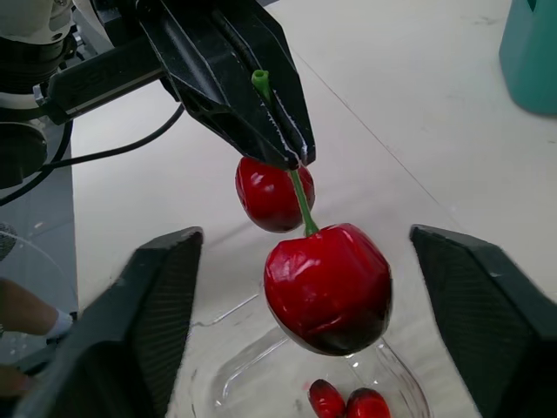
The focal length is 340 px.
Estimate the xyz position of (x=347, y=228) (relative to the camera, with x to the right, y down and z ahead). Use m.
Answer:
(0.017, 0.005, 0.086)

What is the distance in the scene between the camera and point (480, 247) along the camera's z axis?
0.241ft

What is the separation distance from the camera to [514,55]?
1.222 ft

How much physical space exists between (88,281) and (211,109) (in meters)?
0.37

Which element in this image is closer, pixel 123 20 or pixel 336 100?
pixel 123 20

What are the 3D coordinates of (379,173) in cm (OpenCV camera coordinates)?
(11.2, -4.1, 37.9)

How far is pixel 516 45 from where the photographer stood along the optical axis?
14.41 inches

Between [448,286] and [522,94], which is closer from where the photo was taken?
[448,286]

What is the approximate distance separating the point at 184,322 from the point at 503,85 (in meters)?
0.48

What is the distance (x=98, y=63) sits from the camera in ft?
0.37

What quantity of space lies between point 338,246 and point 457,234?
0.03 m

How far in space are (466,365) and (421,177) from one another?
316mm

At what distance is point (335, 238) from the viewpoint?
8.3 cm

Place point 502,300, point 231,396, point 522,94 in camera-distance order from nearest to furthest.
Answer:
point 502,300
point 231,396
point 522,94

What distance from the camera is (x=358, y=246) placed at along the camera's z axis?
83 mm

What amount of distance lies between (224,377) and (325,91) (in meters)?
0.38

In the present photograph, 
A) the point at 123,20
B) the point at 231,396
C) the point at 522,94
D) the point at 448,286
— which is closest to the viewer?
the point at 448,286

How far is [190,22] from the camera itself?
0.318 ft

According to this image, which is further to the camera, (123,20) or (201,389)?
(201,389)

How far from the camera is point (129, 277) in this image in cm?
6.9

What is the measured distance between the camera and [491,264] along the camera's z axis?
69 millimetres

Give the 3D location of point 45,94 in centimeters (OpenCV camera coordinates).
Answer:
(-8.0, -4.0, 11.6)

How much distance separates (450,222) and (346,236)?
28.4 cm
